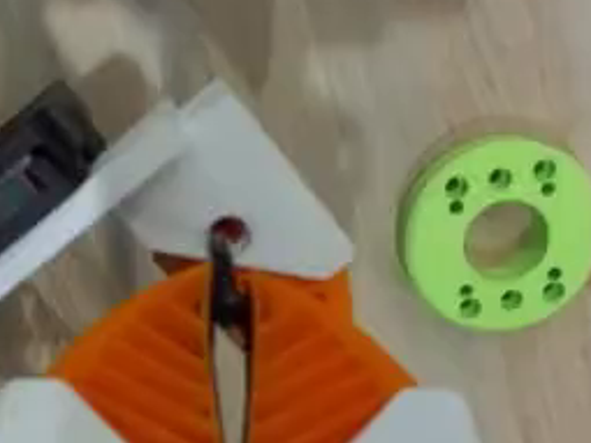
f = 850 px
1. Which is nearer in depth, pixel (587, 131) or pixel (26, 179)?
Pixel (26, 179) is nearer.
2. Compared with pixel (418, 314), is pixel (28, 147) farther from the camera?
no
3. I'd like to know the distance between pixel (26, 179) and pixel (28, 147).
~0.8cm
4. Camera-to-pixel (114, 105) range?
Around 37.0cm.
